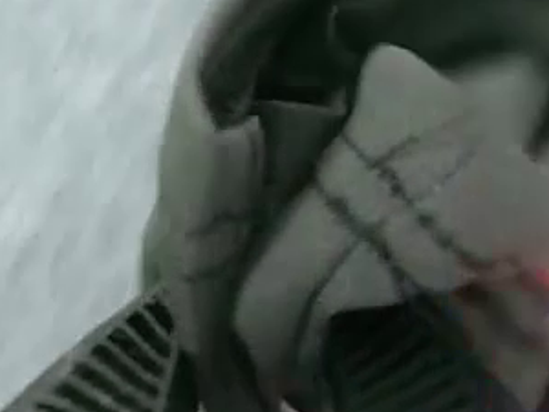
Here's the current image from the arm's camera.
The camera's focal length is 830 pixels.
Measured from the camera, the surface at (343,345) is 4.4 in away.
Going straight from the surface at (52,211) to the surface at (43,147) covers 1.1 in.
In this image, the depth of the surface at (52,211) is roughly 13.2 in.
